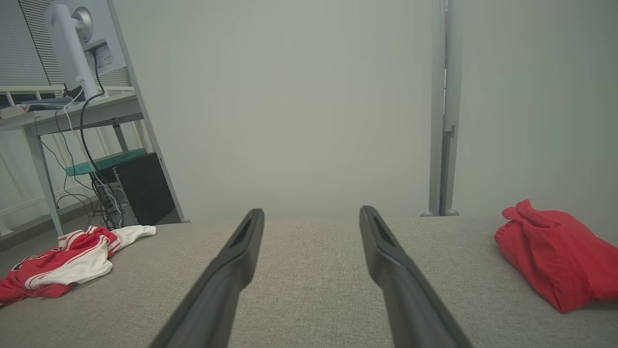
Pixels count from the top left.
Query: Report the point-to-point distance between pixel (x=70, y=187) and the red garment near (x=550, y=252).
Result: 3.159 m
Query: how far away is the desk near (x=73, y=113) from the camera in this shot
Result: 0.978 m
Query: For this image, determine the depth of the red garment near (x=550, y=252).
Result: 0.253 m
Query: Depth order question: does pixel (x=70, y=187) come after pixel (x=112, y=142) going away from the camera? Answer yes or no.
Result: no
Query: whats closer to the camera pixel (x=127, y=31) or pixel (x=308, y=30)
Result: pixel (x=308, y=30)
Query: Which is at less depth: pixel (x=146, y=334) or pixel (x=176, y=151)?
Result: pixel (x=146, y=334)
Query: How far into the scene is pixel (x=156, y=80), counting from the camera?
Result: 0.804 m
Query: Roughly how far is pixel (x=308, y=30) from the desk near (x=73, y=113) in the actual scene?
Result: 1.054 m
